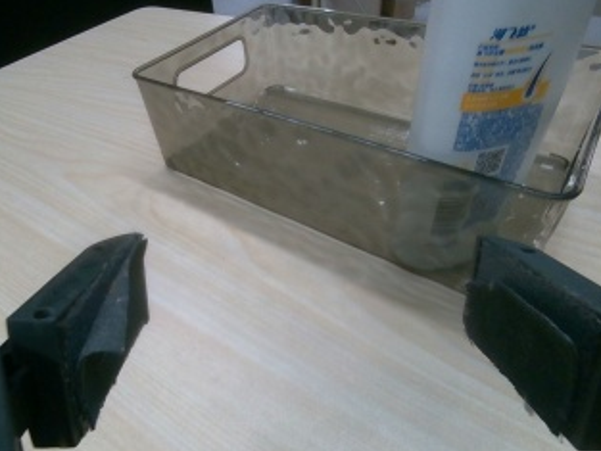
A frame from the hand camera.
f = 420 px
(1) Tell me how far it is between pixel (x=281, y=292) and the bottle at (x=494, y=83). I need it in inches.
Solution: 5.6
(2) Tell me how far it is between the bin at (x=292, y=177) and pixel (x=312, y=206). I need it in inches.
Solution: 0.8
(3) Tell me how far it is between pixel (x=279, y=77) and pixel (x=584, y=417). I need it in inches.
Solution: 14.6
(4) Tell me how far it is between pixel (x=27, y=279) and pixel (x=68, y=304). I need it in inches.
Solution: 9.0
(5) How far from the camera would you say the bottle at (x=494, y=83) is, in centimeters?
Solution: 15.8
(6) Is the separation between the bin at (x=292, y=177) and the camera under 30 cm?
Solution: Yes.
